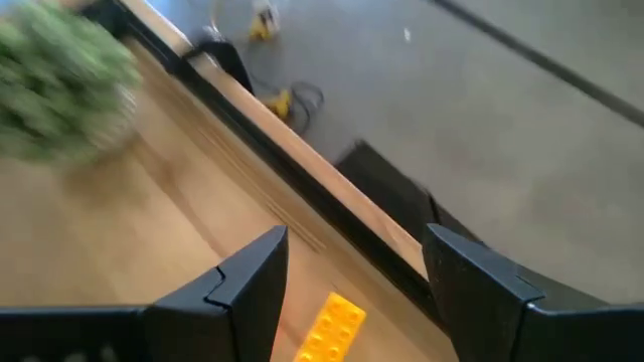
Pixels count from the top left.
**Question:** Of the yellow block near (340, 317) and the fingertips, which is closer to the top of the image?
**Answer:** the fingertips

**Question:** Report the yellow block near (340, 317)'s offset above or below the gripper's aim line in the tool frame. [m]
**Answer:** 0.144 down

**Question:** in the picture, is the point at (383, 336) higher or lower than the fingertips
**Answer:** lower

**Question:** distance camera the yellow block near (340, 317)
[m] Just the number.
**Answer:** 0.269

